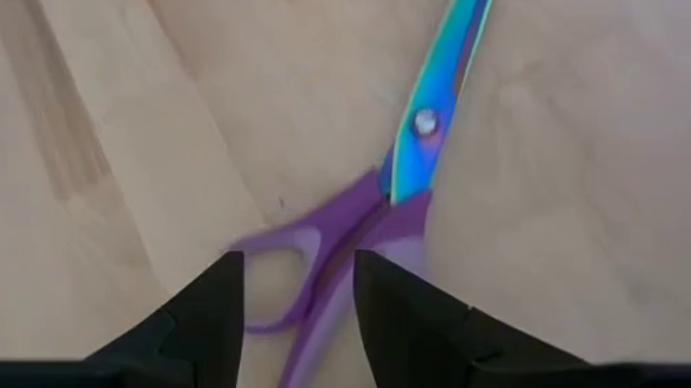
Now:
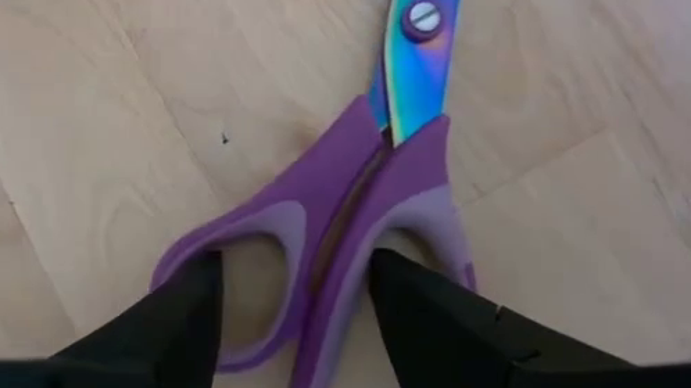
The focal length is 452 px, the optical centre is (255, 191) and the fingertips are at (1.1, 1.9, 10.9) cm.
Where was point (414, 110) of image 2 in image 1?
[408, 182]
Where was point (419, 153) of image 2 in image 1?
[408, 210]
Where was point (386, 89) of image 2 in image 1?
[391, 167]
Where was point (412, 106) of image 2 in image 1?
[408, 180]
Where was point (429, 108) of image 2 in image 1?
[420, 183]
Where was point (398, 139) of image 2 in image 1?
[394, 200]
